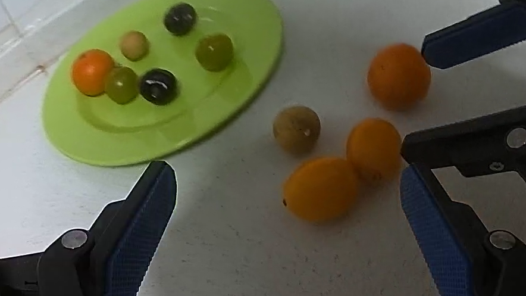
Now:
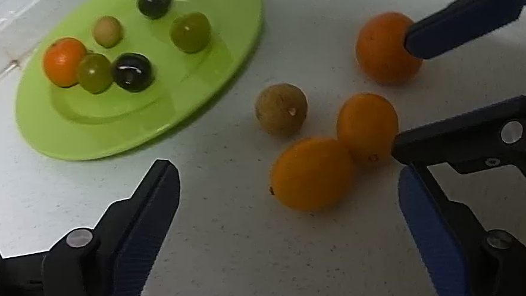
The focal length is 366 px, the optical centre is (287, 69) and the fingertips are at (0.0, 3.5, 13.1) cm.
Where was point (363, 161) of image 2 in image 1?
[368, 179]
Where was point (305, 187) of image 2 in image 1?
[314, 200]
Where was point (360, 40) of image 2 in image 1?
[372, 69]
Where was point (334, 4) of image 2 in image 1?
[350, 31]
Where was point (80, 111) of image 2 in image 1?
[105, 119]
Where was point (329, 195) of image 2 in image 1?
[335, 208]
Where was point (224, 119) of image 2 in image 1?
[243, 135]
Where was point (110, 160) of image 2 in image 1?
[133, 168]
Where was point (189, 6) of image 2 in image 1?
[213, 26]
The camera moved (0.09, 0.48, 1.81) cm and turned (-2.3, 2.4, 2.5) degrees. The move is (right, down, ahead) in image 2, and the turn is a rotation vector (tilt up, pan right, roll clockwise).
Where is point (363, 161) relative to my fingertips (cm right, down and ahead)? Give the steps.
Match in image 1: (368, 179)
Lens distortion: small
With the camera's turn undone = (368, 179) rotated by (2.3, -2.4, -2.5) degrees = (356, 159)
Parallax in x = 356 − 363 = -7 px, too small to triangulate
Depth ≈ 16.3 cm
Right of the camera ≈ 3.5 cm
Down from the camera ≈ 4.2 cm
Offset = (right, down, depth) − fingertips = (3.5, 4.2, 16.3) − (0.0, 3.5, 13.1) = (3.5, 0.7, 3.2) cm
Between the fingers? no
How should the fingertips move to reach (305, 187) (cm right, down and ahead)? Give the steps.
Match in image 1: (314, 200)
Lens distortion: small
With the camera's turn undone = (314, 200) rotated by (2.3, -2.4, -2.5) degrees = (304, 182)
Parallax in y = 182 − 187 = -5 px, too small to triangulate
Depth ≈ 15.0 cm
Right of the camera ≈ 0.8 cm
Down from the camera ≈ 5.0 cm
Offset = (right, down, depth) − fingertips = (0.8, 5.0, 15.0) − (0.0, 3.5, 13.1) = (0.8, 1.5, 1.9) cm
Between the fingers? no
